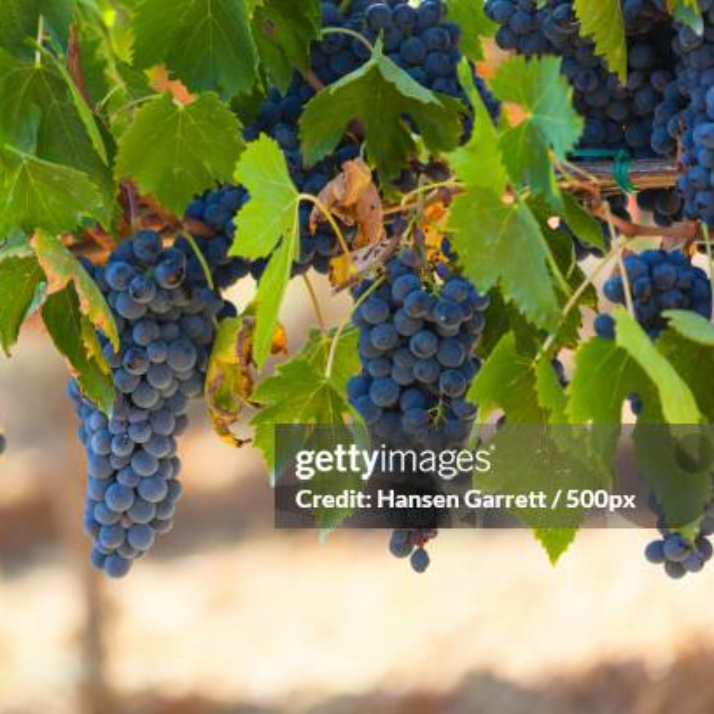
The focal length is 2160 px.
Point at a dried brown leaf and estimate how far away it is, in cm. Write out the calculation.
Location: (235, 373)
Edges: (219, 436), (249, 315)
Size in pixels = √((249 − 219)² + (436 − 315)²) = 125 px
Real size ≈ 7.1 cm
Depth = focal length × real size ÷ size in pixels = 2160 × 7.1 ÷ 125 = 122.7 cm
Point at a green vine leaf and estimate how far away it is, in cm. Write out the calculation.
Location: (266, 231)
Edges: (263, 363), (265, 137)
Size in pixels = √((265 − 263)² + (363 − 137)²) = 226 px
Real size ≈ 12.1 cm
Depth = focal length × real size ÷ size in pixels = 2160 × 12.1 ÷ 226 = 115.6 cm
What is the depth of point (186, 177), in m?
1.23
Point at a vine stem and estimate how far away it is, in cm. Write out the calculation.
Location: (580, 293)
Edges: (539, 350), (618, 245)
Size in pixels = √((618 − 539)² + (350 − 245)²) = 131 px
Real size ≈ 6.7 cm
Depth = focal length × real size ÷ size in pixels = 2160 × 6.7 ÷ 131 = 110.5 cm
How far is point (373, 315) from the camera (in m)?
1.17
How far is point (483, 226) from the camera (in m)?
1.09
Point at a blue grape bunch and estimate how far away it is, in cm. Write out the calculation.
Location: (146, 396)
Edges: (118, 574), (160, 238)
Size in pixels = √((160 − 118)² + (574 − 238)²) = 339 px
Real size ≈ 19.4 cm
Depth = focal length × real size ÷ size in pixels = 2160 × 19.4 ÷ 339 = 123.6 cm
